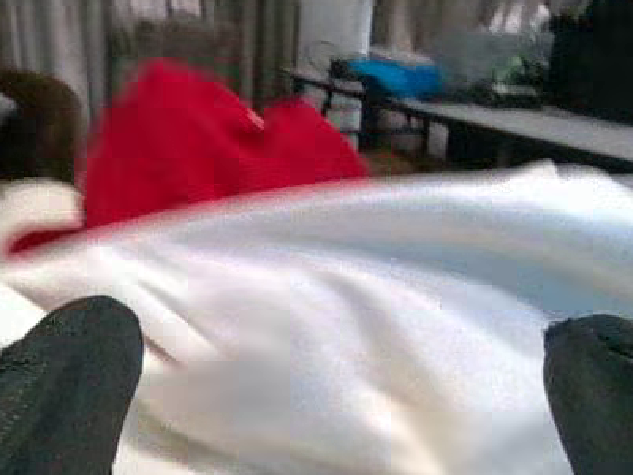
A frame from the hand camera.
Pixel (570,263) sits 16.8 centimeters from the camera.
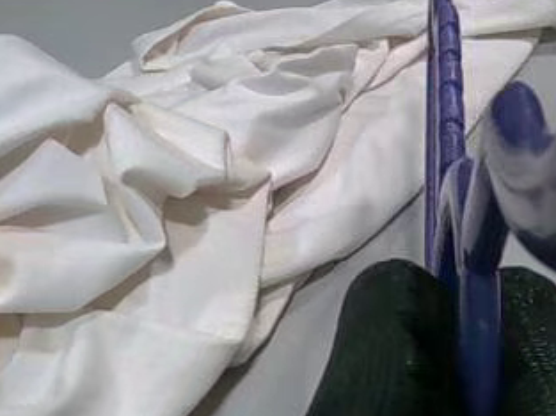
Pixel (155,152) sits 22.6 centimeters from the camera.
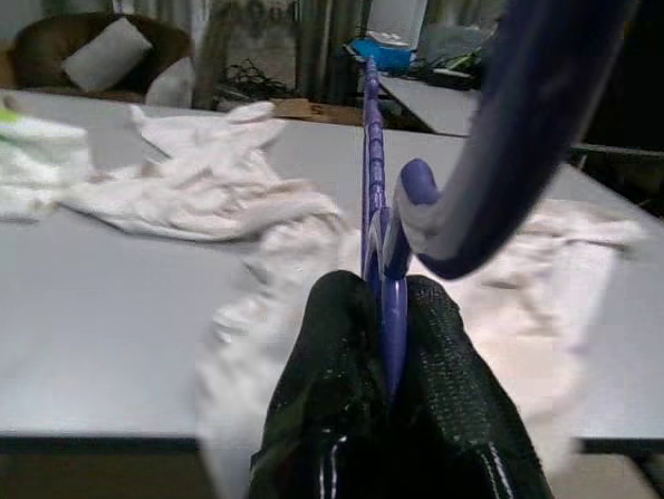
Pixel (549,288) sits 39.4 centimeters from the camera.
